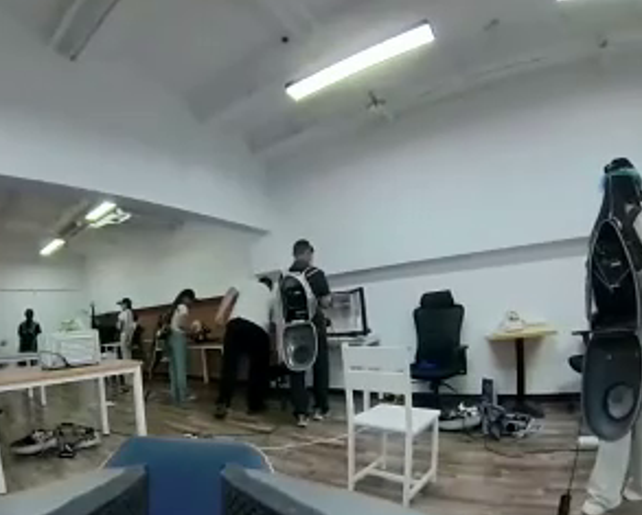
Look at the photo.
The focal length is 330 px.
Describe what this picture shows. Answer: It shows a room with white walls and a wood-look floor, where several people, some wearing large backpacks, stand or bend near tables, chairs and a monitor.
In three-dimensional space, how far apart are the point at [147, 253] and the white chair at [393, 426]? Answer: 16.3 ft
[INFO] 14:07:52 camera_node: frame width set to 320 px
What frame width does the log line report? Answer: 320 px
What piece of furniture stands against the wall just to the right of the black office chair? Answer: A small table with a light wooden top
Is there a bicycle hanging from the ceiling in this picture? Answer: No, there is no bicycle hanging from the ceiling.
